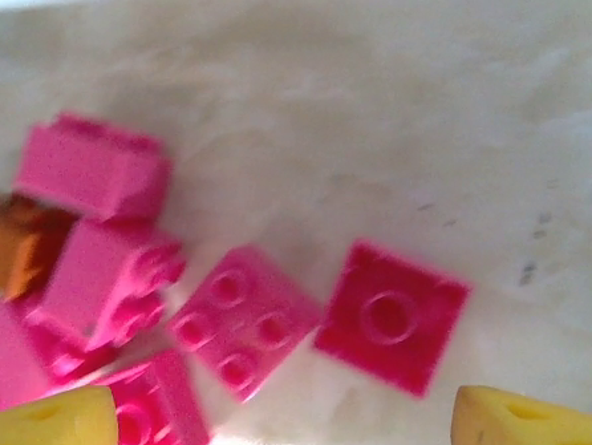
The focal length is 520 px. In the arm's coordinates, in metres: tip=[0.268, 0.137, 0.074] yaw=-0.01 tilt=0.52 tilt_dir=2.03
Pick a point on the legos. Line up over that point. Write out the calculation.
Legos: pixel (242, 319)
Going straight down, the gripper lands at: (325, 354)
Offset right in the image ≈ -0.023 m
Offset up in the image ≈ 0.008 m
Image right, in the arm's axes = (cos(yaw), sin(yaw)) = (cos(-0.01), sin(-0.01)) = (1.000, -0.010)
Image up, in the arm's axes = (-sin(yaw), cos(yaw)) = (0.010, 1.000)
Move = offset right * image right + offset up * image up = -0.023 * (1.000, -0.010) + 0.008 * (0.010, 1.000) = (-0.023, 0.008) m
New position = tip + move = (0.268, 0.137) + (-0.023, 0.008) = (0.245, 0.145) m
Length of the move = sqrt((-0.023)^2 + 0.008^2) = 0.024 m
Already lined up (within 0.02 m)? 0.024 >= 0.02, so no
